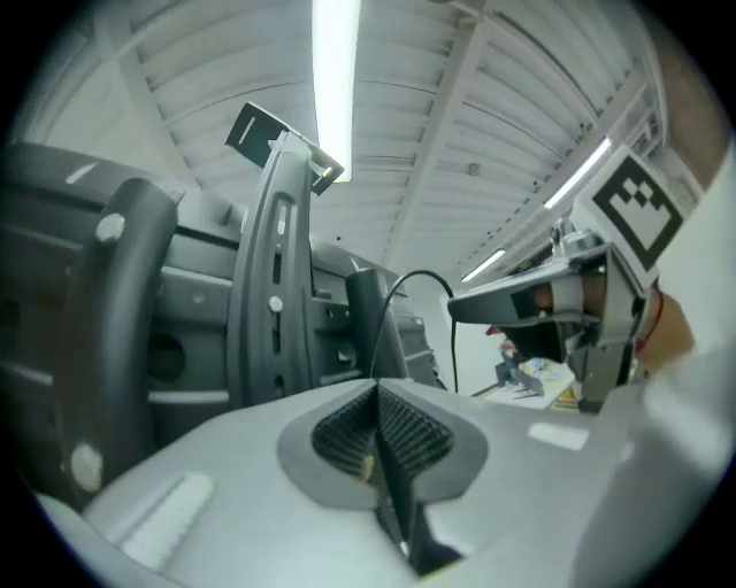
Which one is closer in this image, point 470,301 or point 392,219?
point 470,301

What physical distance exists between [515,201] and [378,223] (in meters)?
2.152

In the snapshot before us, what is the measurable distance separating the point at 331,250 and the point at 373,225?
72.36 inches

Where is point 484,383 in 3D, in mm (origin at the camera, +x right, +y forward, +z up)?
(2443, 3152, -1926)

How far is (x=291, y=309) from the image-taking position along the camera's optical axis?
148 mm

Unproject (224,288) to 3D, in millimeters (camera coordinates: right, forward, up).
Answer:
(-112, 110, 4)

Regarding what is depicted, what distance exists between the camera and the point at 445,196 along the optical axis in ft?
5.980

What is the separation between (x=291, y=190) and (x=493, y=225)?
336.7cm

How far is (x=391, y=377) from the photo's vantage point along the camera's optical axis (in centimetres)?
15.8

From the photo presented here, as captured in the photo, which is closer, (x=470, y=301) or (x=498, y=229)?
(x=470, y=301)

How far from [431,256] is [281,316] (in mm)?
3342

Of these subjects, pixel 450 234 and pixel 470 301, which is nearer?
pixel 470 301

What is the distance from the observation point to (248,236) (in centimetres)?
13.5

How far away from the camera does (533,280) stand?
3.45 inches

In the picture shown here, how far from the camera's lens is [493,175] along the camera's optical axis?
1555 mm

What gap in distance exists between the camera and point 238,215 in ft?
0.790

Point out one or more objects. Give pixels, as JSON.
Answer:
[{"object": "thin black cable", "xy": [415, 272]}]

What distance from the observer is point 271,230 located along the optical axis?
15.8 centimetres
